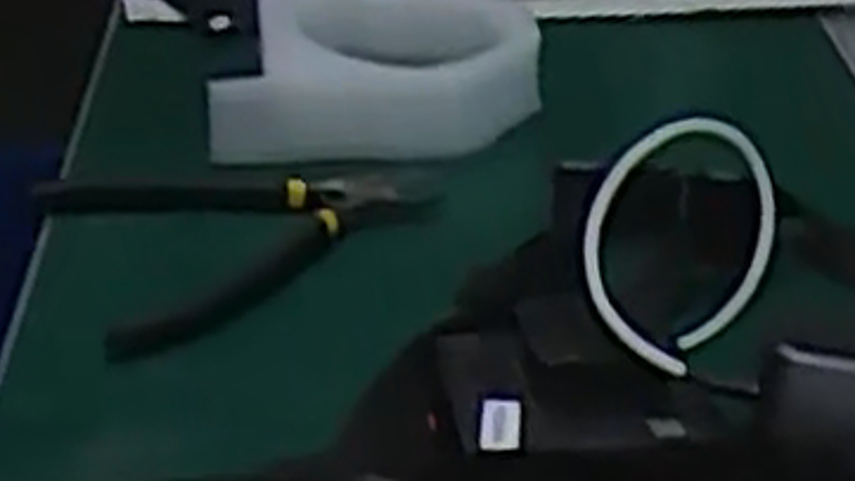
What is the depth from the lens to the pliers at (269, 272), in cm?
64.9
